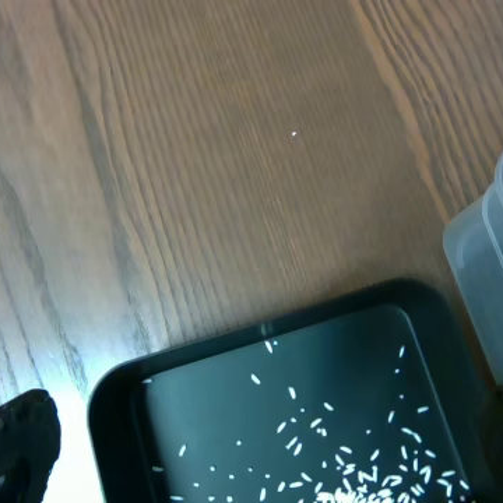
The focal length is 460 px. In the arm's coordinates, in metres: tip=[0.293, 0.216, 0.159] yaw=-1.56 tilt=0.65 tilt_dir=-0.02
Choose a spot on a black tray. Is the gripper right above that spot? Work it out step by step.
Black tray: at (182, 398)
Where the gripper would land: (255, 369)
Gap right in the image ≈ -0.041 m
Gap up in the image ≈ -0.017 m
Image right, in the arm's axes = (cos(yaw), sin(yaw)) = (cos(-1.56), sin(-1.56)) = (0.011, -1.000)
Image up, in the arm's axes = (-sin(yaw), cos(yaw)) = (1.000, 0.011)
Move = gap right × image right + gap up × image up = -0.041 × (0.011, -1.000) + (-0.017) × (1.000, 0.011) = (-0.017, 0.041) m
New position = tip + move = (0.293, 0.216) + (-0.017, 0.041) = (0.276, 0.257) m
Distance to move = √((-0.017)² + 0.041²) = 0.044 m
Lined up (within 0.02 m)? 0.044 ≥ 0.02, so no
